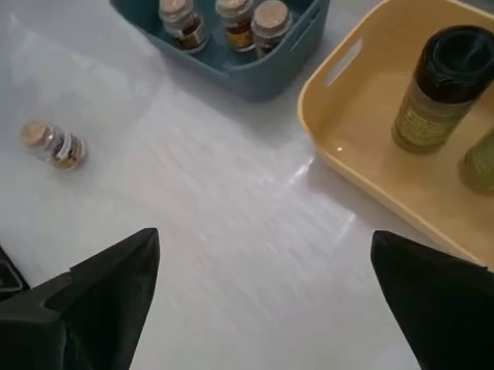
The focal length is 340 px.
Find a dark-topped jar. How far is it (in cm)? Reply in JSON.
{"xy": [461, 62], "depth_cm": 19.6}
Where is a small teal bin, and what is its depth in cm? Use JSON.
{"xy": [255, 78], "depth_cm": 28.7}
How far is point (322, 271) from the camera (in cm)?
28.2
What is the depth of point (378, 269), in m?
0.103
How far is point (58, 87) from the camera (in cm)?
42.3
